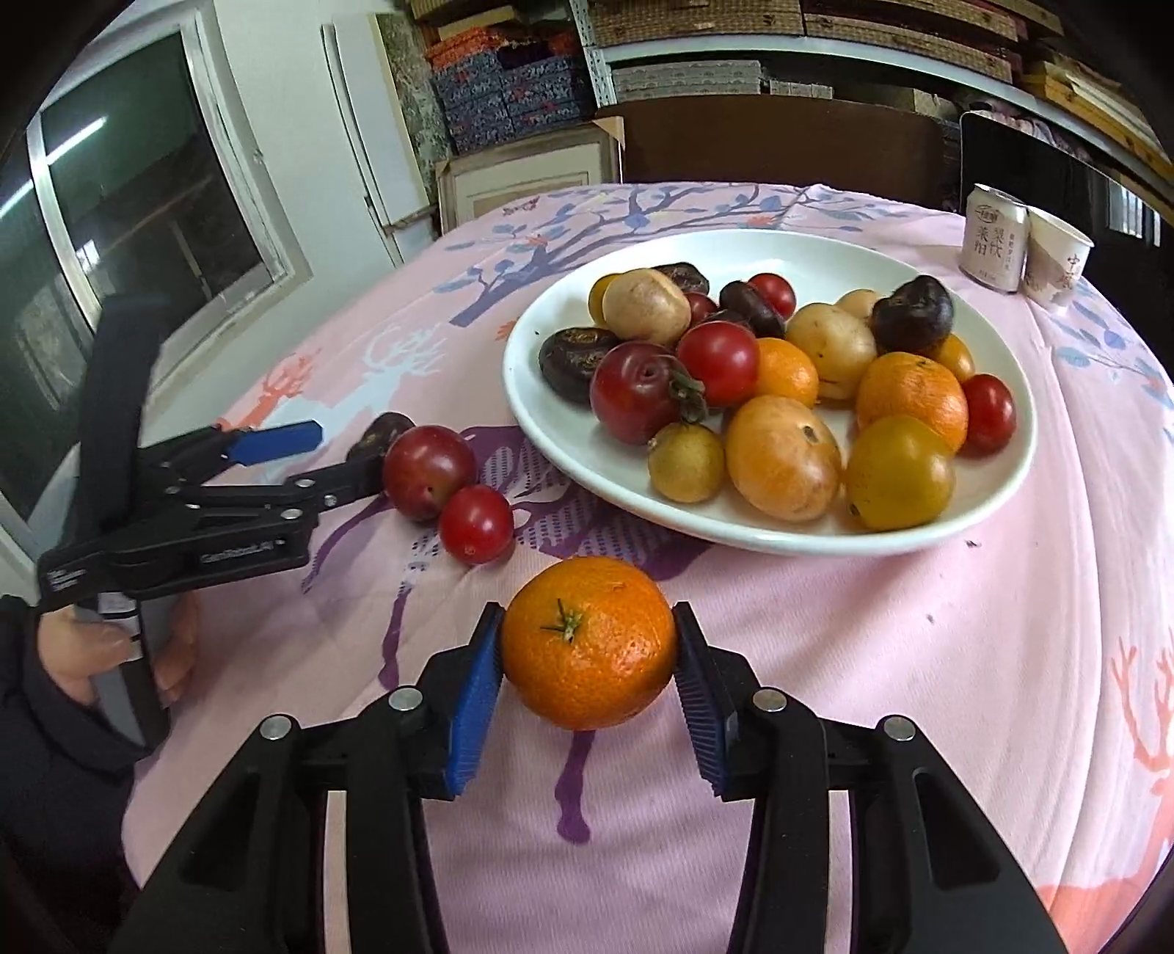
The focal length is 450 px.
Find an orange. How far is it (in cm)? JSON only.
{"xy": [588, 634], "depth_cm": 10.0}
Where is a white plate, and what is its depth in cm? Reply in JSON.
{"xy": [821, 269], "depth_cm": 23.9}
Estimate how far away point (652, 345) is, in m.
0.161
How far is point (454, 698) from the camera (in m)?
0.080
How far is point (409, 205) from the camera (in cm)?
118.1
